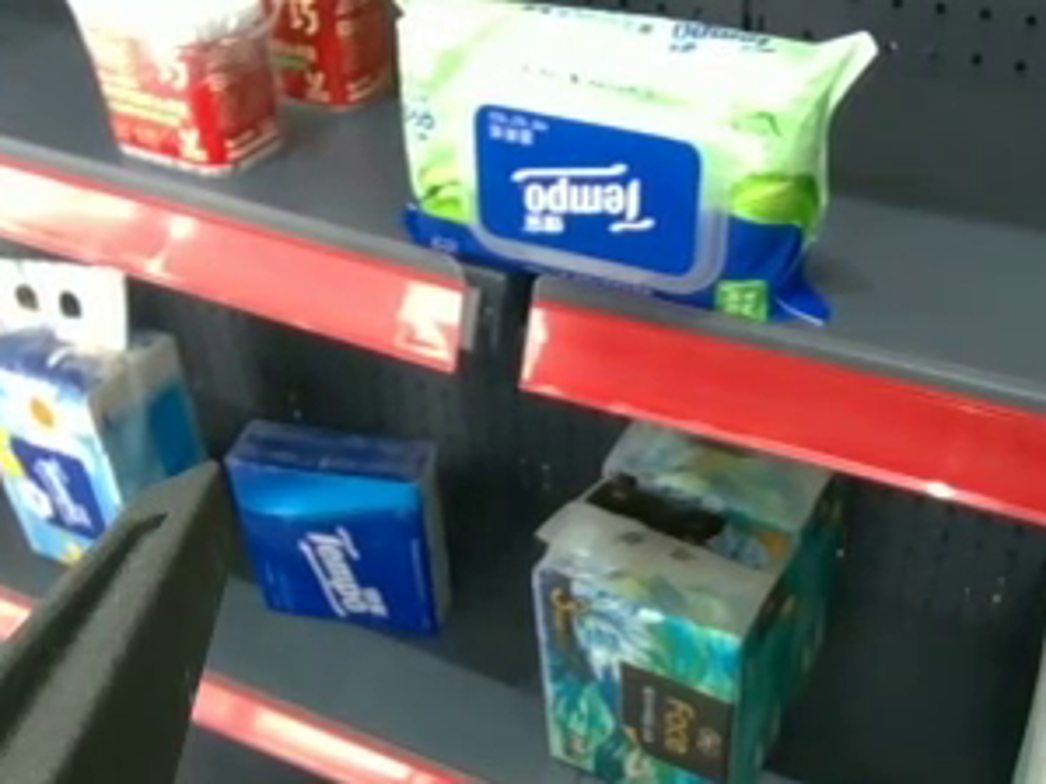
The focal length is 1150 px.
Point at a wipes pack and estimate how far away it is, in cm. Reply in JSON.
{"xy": [617, 131], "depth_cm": 43.6}
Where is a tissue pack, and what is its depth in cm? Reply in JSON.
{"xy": [337, 509], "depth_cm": 81.6}
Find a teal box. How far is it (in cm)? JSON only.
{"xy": [82, 407], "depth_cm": 82.3}
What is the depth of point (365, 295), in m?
0.526
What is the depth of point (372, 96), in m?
0.634
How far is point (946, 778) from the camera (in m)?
0.788
